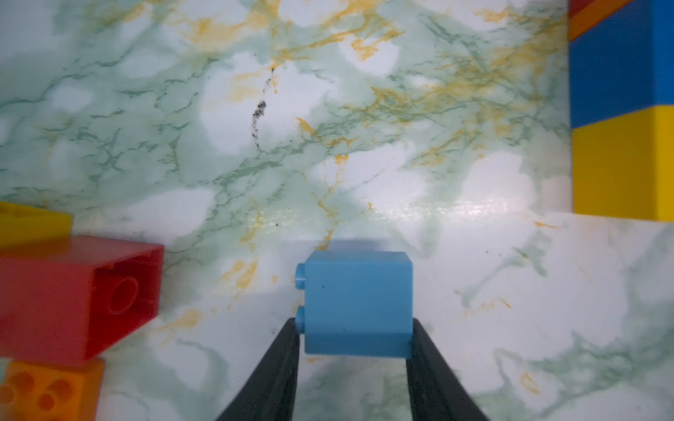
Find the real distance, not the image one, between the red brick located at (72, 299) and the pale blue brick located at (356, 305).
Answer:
about 95 mm
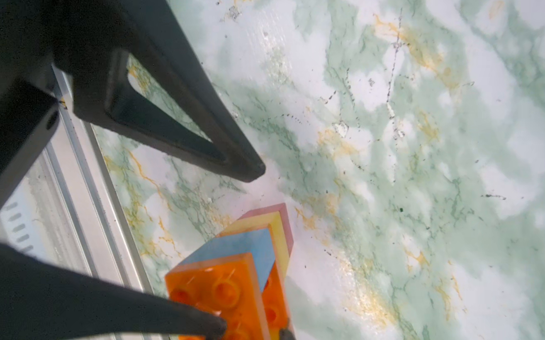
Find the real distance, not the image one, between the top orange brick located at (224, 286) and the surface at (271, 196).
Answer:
about 137 mm
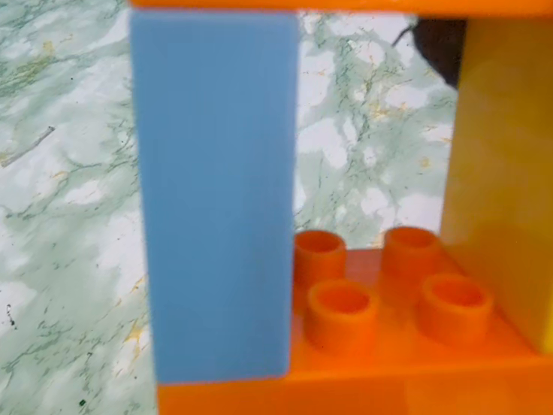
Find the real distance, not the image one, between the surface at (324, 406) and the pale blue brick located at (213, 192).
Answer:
about 29 mm
